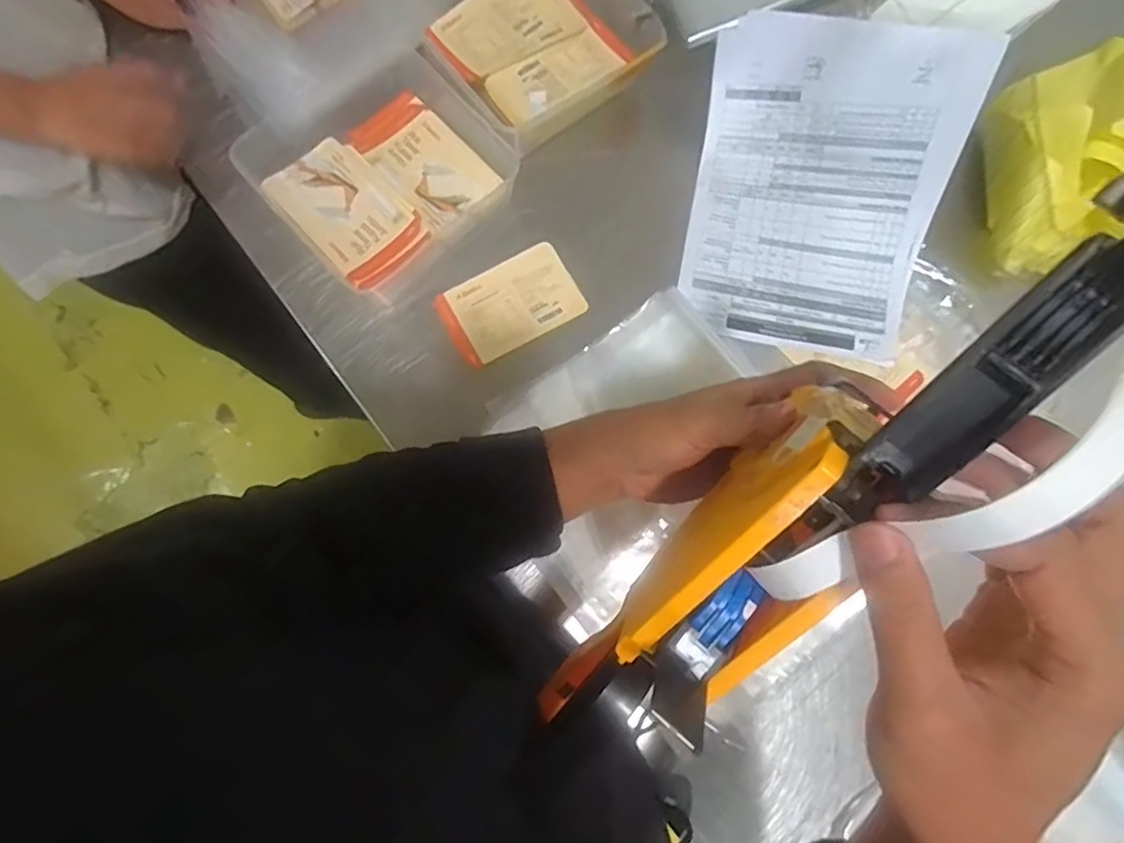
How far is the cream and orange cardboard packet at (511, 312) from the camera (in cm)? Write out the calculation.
Edges: (449, 336), (570, 273)
Actual size: about 13.2 cm
Size in the image = sqrt((570 - 449)^2 + (336 - 273)^2) = 136 px
Focal length: about 600 px
Distance from the camera = focal length * actual size / size in the image = 600 * 13.2 / 136 = 58.2 cm
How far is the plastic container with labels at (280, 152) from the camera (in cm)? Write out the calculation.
Edges: (247, 128), (412, 298)
Actual size: about 22.7 cm
Size in the image = sqrt((412 - 247)^2 + (298 - 128)^2) = 237 px
Distance from the camera = focal length * actual size / size in the image = 600 * 22.7 / 237 = 57.5 cm
